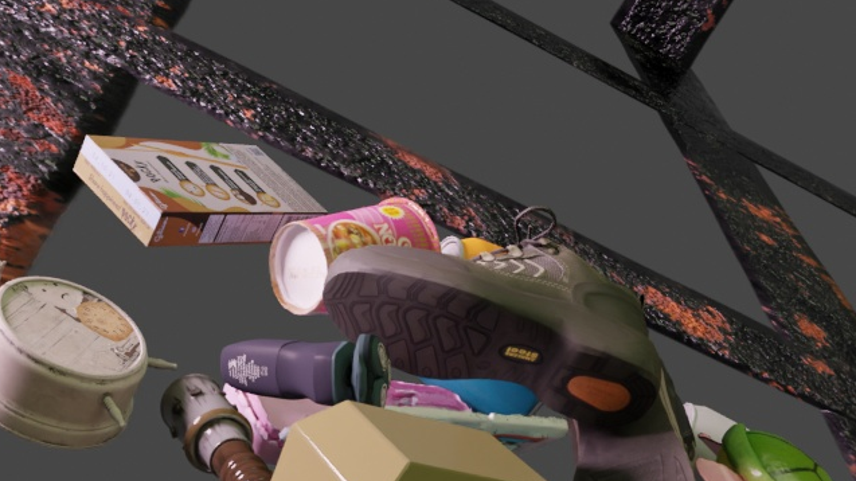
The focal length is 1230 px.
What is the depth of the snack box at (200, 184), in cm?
99.9
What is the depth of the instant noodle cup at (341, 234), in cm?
96.0
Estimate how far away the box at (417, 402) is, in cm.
81.2
